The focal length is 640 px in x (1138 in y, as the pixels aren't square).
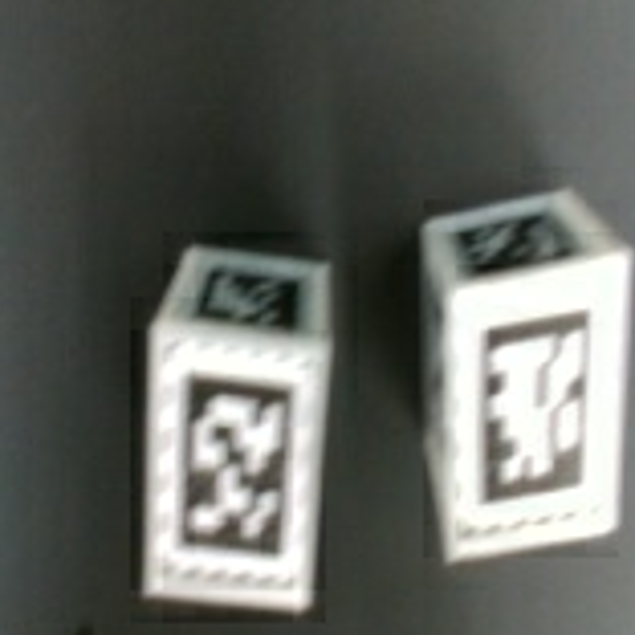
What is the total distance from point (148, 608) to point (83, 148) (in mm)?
64

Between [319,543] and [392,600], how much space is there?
0.02m

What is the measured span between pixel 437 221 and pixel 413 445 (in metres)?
0.03

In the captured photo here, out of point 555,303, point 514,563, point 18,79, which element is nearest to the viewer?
point 555,303

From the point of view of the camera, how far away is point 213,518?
0.12m

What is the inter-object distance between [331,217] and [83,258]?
0.06m

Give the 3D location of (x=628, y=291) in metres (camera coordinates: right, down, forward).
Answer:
(0.071, -0.003, 0.146)

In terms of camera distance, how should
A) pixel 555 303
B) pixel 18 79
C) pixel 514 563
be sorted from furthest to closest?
pixel 514 563, pixel 18 79, pixel 555 303

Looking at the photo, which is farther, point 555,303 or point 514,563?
point 514,563

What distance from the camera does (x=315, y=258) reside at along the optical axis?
0.471 feet

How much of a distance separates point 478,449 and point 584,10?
0.191 ft

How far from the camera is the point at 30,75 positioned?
0.448 feet

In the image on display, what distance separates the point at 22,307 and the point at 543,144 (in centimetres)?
11.7

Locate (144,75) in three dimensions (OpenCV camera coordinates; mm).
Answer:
(-36, -28, 137)

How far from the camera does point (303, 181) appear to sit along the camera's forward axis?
0.14 meters

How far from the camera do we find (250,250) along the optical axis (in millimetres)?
143

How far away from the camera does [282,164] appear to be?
14.0 cm

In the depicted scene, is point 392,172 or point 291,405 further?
point 392,172

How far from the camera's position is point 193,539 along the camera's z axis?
0.12 meters

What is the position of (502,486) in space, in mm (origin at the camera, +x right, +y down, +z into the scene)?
(35, 18, 121)

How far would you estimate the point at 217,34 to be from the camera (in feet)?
0.44

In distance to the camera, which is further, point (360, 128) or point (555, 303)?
point (360, 128)

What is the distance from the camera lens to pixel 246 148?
139mm
